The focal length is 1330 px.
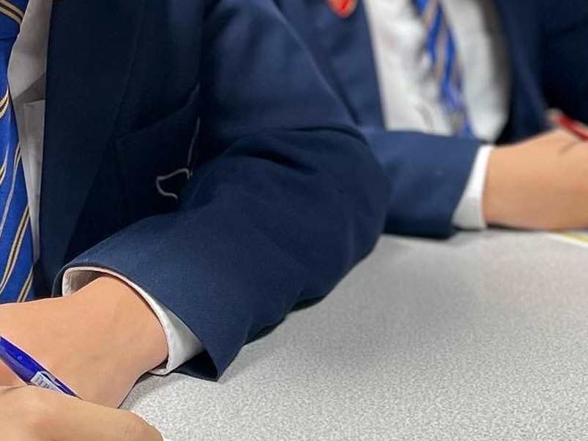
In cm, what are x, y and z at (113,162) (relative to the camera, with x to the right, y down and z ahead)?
(-16, -5, 119)

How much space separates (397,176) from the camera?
52.4 inches

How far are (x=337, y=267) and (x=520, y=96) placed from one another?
0.72 m

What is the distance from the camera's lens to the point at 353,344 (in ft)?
3.39

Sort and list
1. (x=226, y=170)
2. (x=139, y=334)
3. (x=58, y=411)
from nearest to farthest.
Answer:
(x=58, y=411), (x=139, y=334), (x=226, y=170)

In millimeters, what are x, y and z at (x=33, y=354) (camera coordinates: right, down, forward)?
(-172, 88, 879)

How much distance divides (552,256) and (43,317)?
1.74 ft

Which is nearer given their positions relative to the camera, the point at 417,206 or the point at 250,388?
the point at 250,388

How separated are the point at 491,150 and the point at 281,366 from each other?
0.45 metres

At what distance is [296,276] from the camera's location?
1.07m

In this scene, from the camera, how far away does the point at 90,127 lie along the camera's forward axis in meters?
1.14

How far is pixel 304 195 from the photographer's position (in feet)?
3.71

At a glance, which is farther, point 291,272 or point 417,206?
point 417,206

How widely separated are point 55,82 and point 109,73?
49mm

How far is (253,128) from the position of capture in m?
1.19

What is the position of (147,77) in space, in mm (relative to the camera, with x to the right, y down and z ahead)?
(-130, -128, 1178)

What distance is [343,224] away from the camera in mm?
1140

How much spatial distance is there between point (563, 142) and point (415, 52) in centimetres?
37

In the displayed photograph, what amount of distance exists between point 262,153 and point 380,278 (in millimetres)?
151

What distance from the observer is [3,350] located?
2.60ft

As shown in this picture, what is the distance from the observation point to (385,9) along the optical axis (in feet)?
5.57

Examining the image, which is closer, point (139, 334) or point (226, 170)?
point (139, 334)

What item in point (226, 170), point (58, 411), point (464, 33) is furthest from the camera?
point (464, 33)
